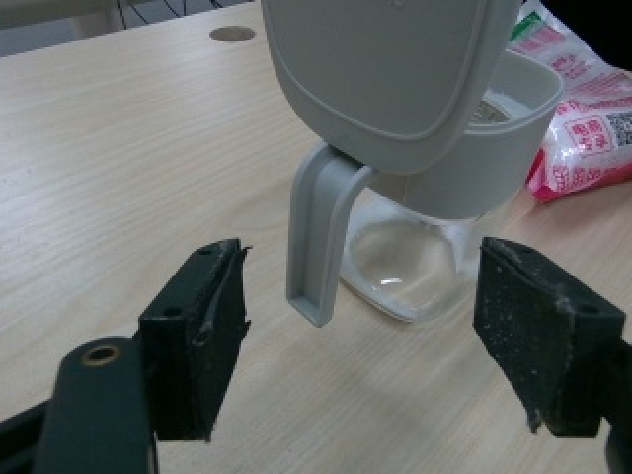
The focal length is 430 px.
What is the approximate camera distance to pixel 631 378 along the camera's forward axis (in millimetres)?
62

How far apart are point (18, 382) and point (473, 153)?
0.648ft

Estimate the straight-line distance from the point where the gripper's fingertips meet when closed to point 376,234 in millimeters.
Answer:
130

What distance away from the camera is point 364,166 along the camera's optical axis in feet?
0.446

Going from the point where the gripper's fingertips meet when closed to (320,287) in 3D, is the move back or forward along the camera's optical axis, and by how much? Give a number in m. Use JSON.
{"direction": "forward", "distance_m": 0.047}

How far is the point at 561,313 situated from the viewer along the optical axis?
0.232 feet

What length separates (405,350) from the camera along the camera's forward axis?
0.636 feet

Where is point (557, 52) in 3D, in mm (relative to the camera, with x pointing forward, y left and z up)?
(353, -204, 156)

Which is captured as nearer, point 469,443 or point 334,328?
point 469,443

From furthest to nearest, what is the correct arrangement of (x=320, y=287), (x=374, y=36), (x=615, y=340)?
(x=320, y=287) → (x=374, y=36) → (x=615, y=340)

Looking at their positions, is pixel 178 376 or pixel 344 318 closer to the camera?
pixel 178 376

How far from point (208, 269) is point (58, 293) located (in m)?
0.165

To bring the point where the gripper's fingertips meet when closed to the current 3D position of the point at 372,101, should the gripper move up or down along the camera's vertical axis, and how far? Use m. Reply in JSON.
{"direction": "up", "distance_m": 0.045}

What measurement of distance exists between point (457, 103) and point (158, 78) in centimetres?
36.3

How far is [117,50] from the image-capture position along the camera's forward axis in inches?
17.35

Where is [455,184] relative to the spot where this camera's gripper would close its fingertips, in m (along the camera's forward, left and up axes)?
(0.031, -0.034, 0.025)

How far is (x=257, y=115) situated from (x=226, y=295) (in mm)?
287

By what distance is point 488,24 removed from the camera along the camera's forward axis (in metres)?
0.085

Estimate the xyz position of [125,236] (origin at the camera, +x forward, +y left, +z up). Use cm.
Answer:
(24.3, 10.7, 0.1)

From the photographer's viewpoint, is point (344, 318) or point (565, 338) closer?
point (565, 338)

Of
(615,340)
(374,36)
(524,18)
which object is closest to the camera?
(615,340)

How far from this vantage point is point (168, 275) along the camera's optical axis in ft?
0.730

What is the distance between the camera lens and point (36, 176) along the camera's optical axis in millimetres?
280

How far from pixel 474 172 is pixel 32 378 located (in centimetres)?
19.2

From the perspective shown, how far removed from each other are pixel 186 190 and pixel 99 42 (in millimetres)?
288

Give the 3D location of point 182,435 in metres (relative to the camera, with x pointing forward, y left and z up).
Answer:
(0.074, 0.023, -0.034)

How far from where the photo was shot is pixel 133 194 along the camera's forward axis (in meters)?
0.270
